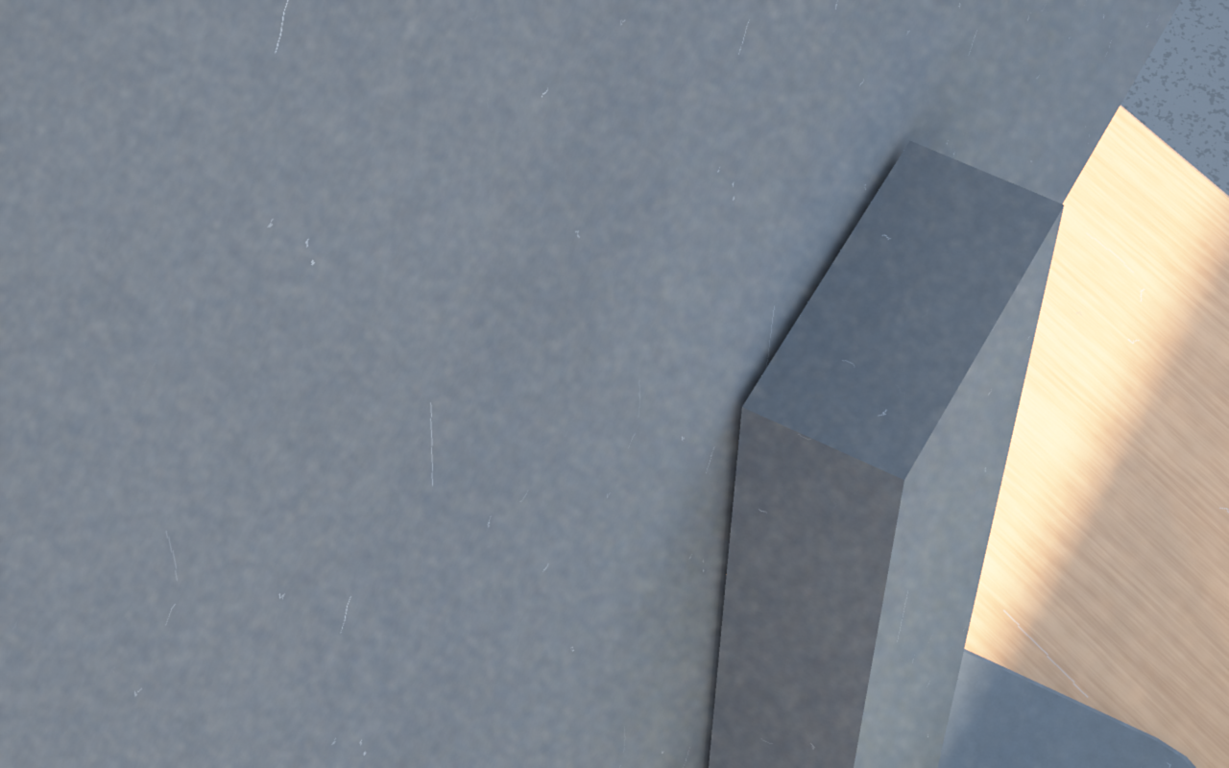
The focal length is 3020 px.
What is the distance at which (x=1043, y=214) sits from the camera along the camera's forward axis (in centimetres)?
44.1

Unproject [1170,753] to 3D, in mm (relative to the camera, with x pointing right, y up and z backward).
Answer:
(128, -85, -695)

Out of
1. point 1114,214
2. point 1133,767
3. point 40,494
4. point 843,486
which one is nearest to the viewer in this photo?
point 40,494

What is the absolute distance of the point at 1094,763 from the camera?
693 millimetres

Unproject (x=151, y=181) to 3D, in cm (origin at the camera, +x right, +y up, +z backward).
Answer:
(-3.4, 1.5, -22.2)

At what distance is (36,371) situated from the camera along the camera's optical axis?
21.8 cm

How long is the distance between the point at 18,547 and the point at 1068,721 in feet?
1.638

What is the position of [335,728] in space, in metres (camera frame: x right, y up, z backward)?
(-0.029, -0.036, -0.317)

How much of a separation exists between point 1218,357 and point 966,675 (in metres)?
0.123

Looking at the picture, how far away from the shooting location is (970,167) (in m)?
0.445

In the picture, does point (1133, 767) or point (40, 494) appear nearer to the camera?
point (40, 494)

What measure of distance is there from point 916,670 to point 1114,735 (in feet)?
0.682

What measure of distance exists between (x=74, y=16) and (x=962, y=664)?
527 millimetres

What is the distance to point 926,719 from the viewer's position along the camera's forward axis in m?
0.540

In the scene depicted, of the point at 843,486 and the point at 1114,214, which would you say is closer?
the point at 843,486

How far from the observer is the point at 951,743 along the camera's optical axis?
69.5cm

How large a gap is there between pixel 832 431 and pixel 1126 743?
0.989 ft

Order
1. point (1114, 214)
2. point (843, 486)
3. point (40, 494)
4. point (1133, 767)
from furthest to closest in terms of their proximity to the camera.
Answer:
point (1114, 214) > point (1133, 767) > point (843, 486) > point (40, 494)

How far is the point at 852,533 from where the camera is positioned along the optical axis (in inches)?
16.95

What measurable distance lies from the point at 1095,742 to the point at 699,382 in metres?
0.325

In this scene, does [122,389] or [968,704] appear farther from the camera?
[968,704]

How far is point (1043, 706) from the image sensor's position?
0.701 meters

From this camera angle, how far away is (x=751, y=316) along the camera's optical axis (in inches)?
16.12
